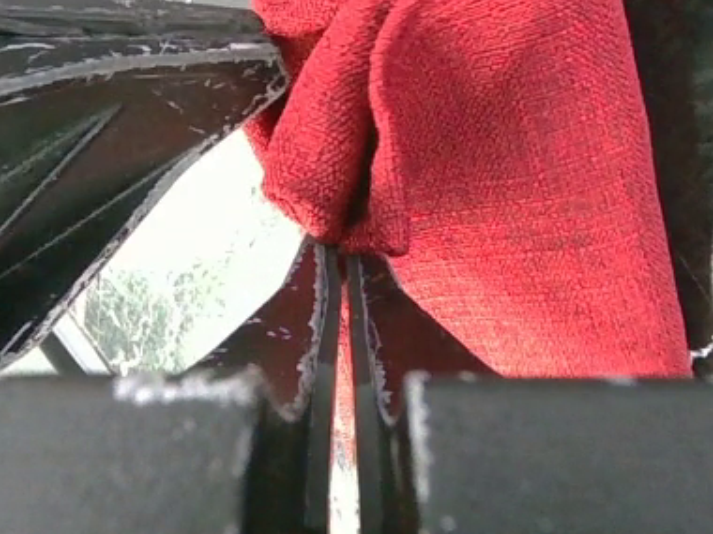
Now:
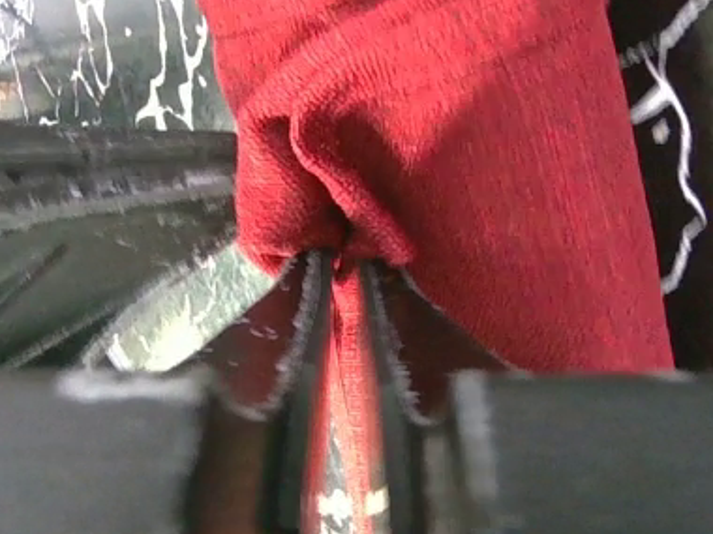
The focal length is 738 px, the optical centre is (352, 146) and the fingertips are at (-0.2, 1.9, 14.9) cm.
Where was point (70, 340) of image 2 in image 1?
[113, 209]
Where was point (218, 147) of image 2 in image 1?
[246, 21]
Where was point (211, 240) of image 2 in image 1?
[240, 111]
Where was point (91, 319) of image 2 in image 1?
[134, 186]
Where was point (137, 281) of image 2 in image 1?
[176, 149]
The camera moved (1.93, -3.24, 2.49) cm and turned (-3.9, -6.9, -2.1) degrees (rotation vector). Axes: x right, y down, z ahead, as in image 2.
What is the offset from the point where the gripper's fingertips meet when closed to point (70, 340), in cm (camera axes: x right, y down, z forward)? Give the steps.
Same point in image 1: (113, 209)
Lens distortion: small
With the camera's turn undone = (113, 209) rotated by (3.9, 6.9, 2.1) degrees = (207, 151)
Parallax in y = 151 - 340 = -189 px
Pixels from centre = 151 - 146 = 5 px
Depth = (focal length * move down - pixels from centre * move ahead) / parallax = (738 * (-3.24) - 5 * 2.49) / (-189) = (-2391.12 - 12.45) / (-189) = -2403.57 / (-189) = 12.7 cm
Right of the camera = (x - centre x) * depth / focal length = (70 - 352) * 12.7 / 738 = -4.9 cm
Down from the camera = (y - centre y) * depth / focal length = (340 - 146) * 12.7 / 738 = 3.3 cm
From the fingertips = (right, down, depth) - fingertips = (-4.9, 3.3, 12.7) - (-0.2, 1.9, 14.9) = (-4.7, 1.4, -2.2) cm
If I closed now, would that point be between the fingertips? maybe
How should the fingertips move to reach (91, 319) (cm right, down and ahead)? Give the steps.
Same point in image 1: (134, 186)
Lens distortion: small
With the camera's turn undone = (134, 186) rotated by (3.9, 6.9, 2.1) degrees = (228, 129)
Parallax in y = 129 - 319 = -190 px
Pixels from centre = 129 - 146 = -17 px
Depth = (focal length * move down - pixels from centre * move ahead) / parallax = (738 * (-3.24) - (-17) * 2.49) / (-190) = (-2391.12 - (-42.33)) / (-190) = -2348.79 / (-190) = 12.4 cm
Right of the camera = (x - centre x) * depth / focal length = (91 - 352) * 12.4 / 738 = -4.4 cm
Down from the camera = (y - centre y) * depth / focal length = (319 - 146) * 12.4 / 738 = 2.9 cm
From the fingertips = (right, down, depth) - fingertips = (-4.4, 2.9, 12.4) - (-0.2, 1.9, 14.9) = (-4.2, 1.0, -2.5) cm
If I closed now, would that point be between the fingertips? maybe
